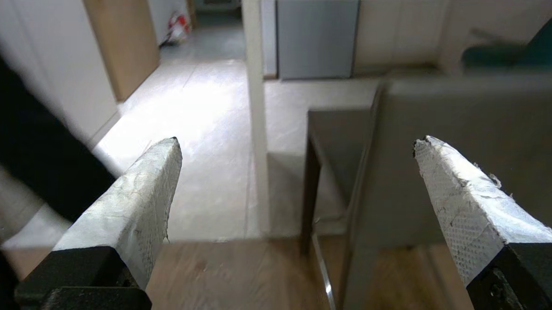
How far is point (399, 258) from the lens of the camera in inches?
41.44

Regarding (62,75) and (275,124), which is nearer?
(62,75)

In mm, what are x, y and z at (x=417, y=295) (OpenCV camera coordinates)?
(448, 445, 939)

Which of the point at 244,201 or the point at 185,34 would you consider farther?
the point at 185,34

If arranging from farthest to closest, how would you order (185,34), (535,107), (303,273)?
1. (185,34)
2. (303,273)
3. (535,107)

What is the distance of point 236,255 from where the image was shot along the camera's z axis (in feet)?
3.52

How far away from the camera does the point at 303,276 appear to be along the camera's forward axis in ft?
3.29

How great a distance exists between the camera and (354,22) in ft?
7.70

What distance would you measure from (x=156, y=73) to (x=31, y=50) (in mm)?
1520

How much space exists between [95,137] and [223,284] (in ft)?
4.14

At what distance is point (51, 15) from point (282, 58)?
154.9 centimetres

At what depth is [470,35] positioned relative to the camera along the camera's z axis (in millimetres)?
2125

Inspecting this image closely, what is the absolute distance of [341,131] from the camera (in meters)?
0.66

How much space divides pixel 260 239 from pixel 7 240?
100.3cm

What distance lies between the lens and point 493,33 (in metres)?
1.92

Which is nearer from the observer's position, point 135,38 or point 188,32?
point 135,38

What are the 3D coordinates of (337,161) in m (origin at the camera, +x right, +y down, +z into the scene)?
(0.114, 0.012, 0.566)

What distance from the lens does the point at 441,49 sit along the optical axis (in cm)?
250.2

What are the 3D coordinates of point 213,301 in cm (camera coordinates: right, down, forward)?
(-19.8, 46.2, 92.9)

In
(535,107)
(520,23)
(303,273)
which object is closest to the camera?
(535,107)

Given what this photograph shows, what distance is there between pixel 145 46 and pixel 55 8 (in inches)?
49.26

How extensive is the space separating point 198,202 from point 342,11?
1.83 metres

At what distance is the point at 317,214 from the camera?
124.3cm
